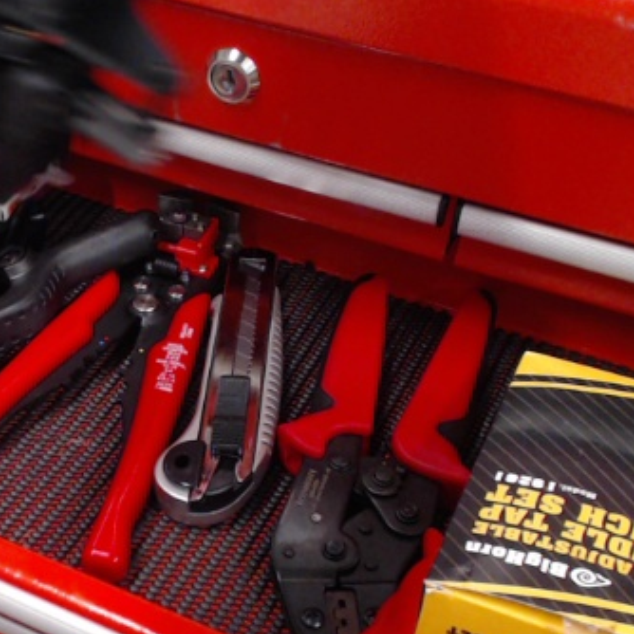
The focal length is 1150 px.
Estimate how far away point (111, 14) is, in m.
0.310
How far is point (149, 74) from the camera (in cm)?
29.9
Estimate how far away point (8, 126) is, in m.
0.328
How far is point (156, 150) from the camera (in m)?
0.318
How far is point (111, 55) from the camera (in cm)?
30.0
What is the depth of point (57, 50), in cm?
31.3
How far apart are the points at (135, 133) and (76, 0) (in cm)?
3.7
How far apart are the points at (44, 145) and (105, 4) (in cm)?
4.1
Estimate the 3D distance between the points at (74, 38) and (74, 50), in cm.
1.5
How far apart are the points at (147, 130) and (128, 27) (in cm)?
2.7
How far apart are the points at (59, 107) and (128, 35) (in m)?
0.028
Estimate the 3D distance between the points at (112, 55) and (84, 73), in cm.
2.0
